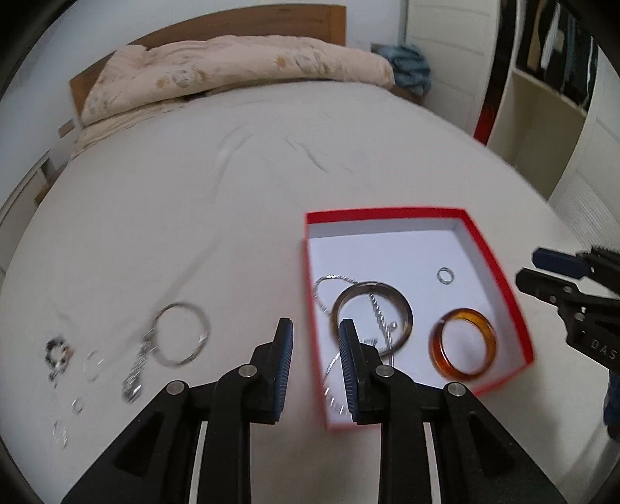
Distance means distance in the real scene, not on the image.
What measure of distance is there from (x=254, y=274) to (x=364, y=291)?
11.3 cm

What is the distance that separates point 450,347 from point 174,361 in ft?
0.845

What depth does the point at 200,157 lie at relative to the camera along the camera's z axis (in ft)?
1.344

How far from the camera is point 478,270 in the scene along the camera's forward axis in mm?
234

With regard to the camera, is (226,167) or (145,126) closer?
(226,167)

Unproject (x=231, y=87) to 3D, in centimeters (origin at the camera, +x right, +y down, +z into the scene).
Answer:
(-36.1, -76.7, 78.5)

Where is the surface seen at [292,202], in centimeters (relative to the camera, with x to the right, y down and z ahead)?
(-2.9, -8.1, 31.1)

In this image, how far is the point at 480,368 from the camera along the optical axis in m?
0.172

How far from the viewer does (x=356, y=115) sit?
54.8cm

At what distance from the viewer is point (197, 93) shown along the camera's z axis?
2.567 feet

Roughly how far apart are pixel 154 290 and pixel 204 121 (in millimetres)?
576

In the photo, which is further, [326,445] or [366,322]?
[366,322]

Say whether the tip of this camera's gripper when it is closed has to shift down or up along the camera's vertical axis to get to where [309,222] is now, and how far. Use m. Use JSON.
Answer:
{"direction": "up", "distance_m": 0.079}

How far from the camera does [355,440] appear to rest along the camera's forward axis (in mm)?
148

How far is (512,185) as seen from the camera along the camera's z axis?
1.267ft

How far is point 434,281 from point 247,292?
194 millimetres

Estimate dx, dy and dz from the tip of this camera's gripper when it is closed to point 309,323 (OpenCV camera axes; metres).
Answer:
(-0.005, 0.019, 0.080)

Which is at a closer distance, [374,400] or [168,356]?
[374,400]

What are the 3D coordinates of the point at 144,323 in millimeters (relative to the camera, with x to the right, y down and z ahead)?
(-183, 63, 202)

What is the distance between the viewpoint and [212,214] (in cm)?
30.0

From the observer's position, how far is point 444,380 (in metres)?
0.172

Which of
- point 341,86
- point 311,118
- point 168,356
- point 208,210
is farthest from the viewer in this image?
point 341,86

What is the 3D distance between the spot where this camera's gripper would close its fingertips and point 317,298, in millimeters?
93

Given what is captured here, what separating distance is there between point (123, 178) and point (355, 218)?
536 mm

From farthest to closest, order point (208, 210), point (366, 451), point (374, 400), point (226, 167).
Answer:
point (226, 167)
point (208, 210)
point (366, 451)
point (374, 400)

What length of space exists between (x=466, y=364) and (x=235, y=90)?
1135 mm

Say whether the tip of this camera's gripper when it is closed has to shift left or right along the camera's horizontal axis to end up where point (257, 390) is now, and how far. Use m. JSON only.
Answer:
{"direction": "left", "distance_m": 0.019}
